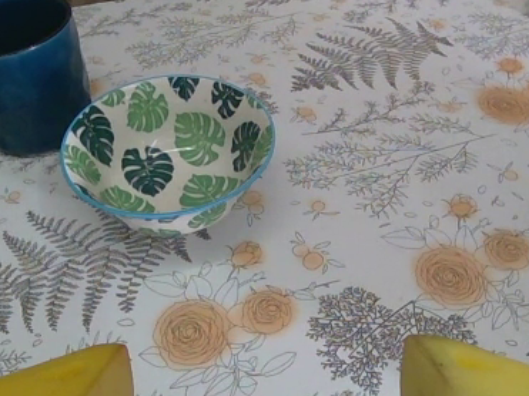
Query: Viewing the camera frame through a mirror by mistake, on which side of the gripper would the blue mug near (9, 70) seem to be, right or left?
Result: Right.
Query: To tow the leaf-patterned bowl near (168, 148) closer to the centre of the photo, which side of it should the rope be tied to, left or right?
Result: Right.
